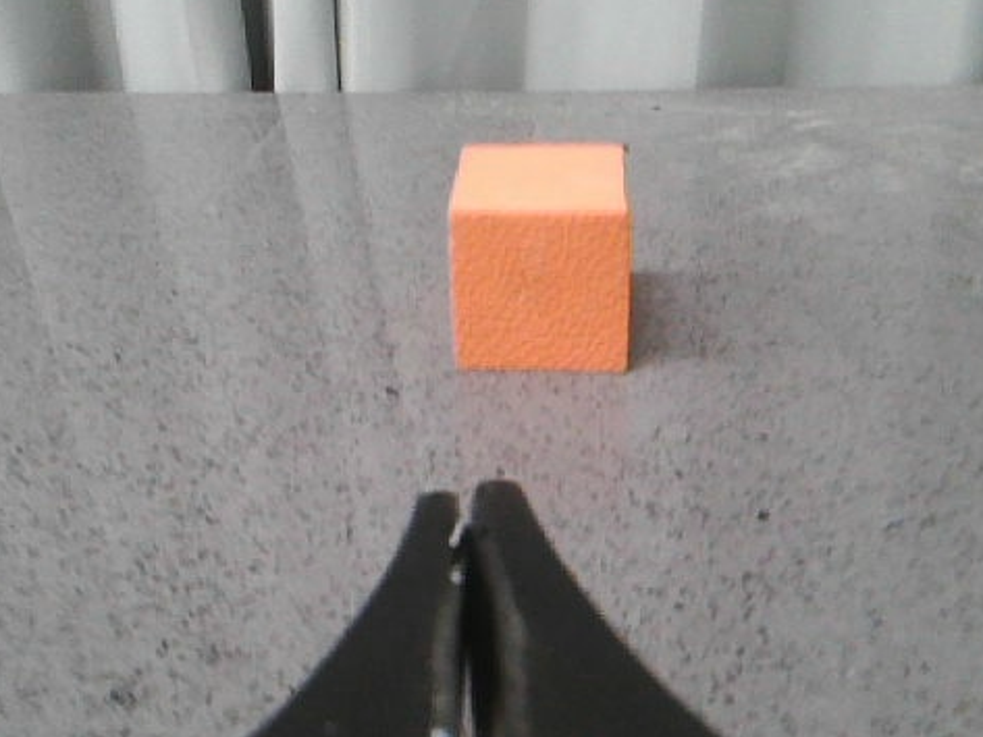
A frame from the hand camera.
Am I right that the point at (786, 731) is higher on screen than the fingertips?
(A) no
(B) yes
A
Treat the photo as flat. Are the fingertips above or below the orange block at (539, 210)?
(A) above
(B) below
B
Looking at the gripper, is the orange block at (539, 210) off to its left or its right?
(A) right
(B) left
A
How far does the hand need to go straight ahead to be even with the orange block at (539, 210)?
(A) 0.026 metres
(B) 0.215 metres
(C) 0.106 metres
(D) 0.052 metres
B
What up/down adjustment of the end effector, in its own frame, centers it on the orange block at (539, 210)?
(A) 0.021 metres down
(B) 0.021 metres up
A
